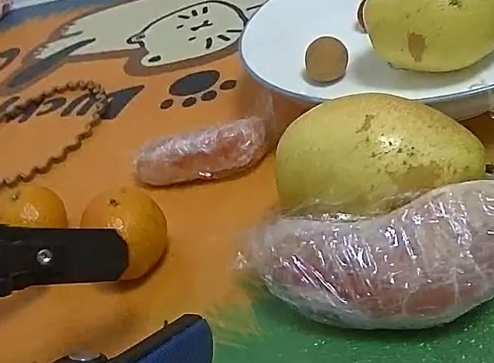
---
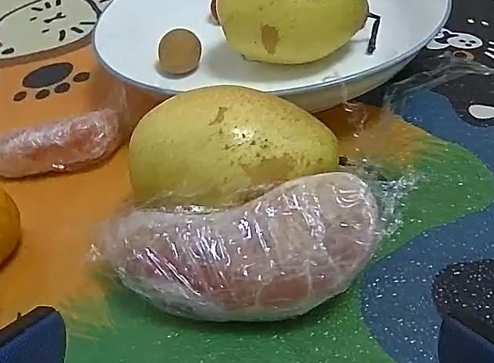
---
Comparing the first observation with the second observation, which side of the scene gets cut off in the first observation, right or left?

Right.

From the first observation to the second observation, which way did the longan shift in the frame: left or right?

Left.

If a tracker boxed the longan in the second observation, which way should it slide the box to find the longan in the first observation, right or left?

Right.

